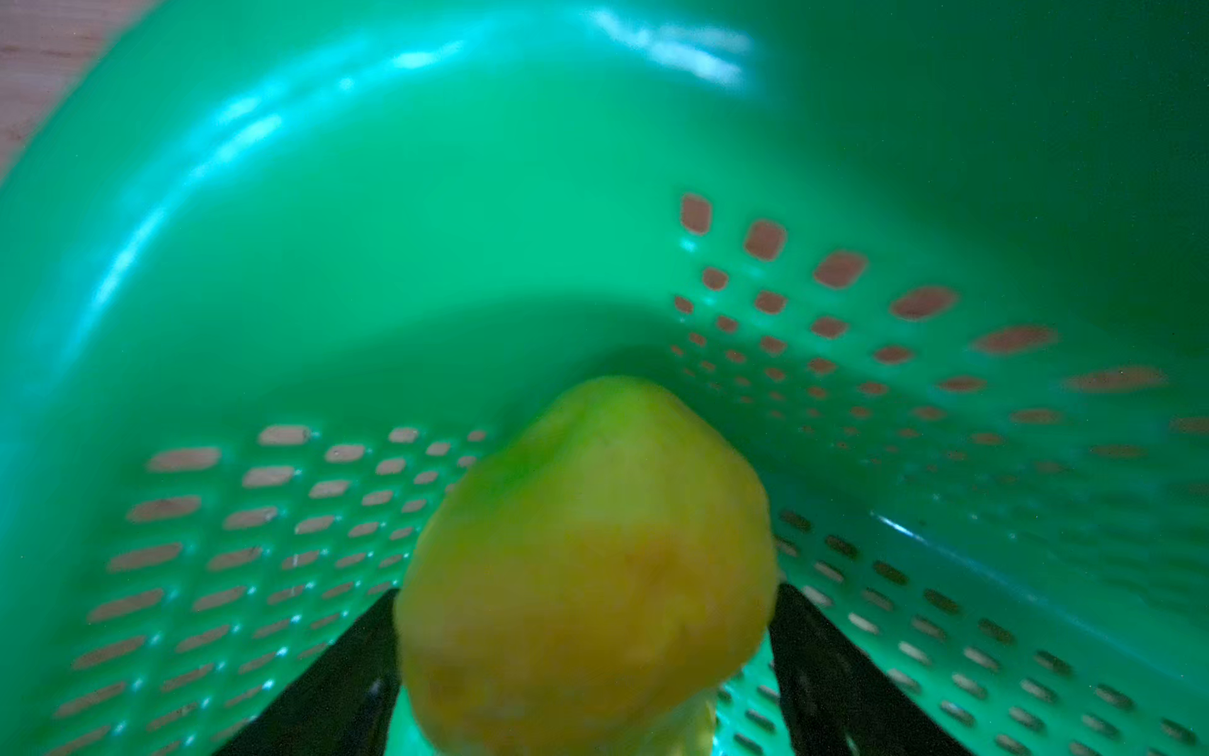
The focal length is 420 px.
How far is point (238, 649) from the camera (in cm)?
8.5
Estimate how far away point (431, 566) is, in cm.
7.6
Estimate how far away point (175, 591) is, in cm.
7.1
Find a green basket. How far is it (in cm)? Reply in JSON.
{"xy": [354, 218], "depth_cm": 5.0}
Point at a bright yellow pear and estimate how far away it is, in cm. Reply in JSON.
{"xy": [585, 600], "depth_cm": 6.9}
